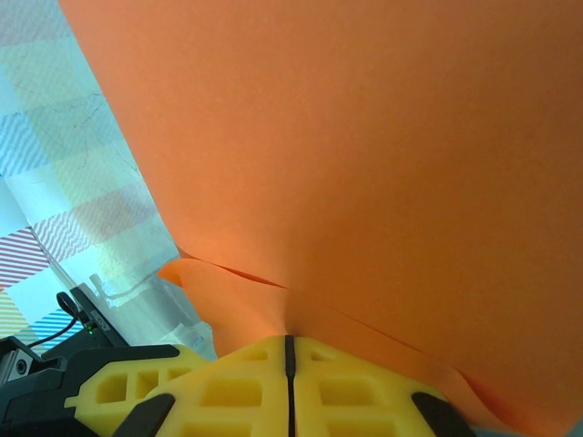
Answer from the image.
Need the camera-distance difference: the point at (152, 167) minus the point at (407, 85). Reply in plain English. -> The offset in depth of the point at (152, 167) relative to the point at (407, 85) is 54 millimeters.
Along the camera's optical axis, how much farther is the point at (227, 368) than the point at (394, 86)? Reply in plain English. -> In this image, the point at (227, 368) is behind the point at (394, 86) by roughly 28 millimeters.
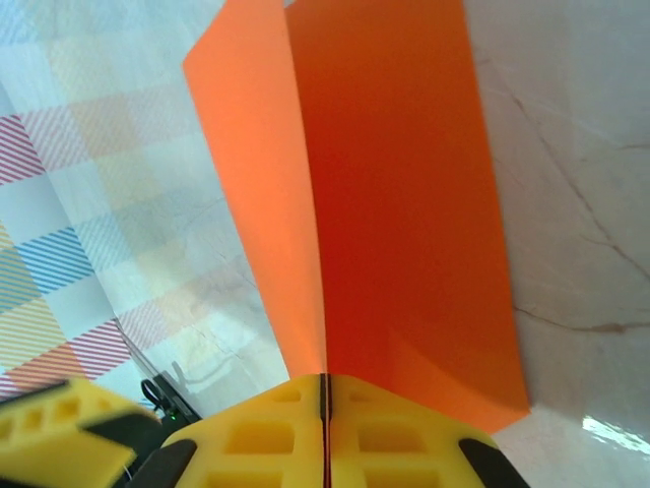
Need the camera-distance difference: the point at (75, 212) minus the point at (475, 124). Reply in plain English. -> The offset in depth of the point at (75, 212) relative to the point at (475, 124) is 427 millimeters.
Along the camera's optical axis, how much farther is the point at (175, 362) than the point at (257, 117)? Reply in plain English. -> In this image, the point at (175, 362) is behind the point at (257, 117) by roughly 288 millimeters.
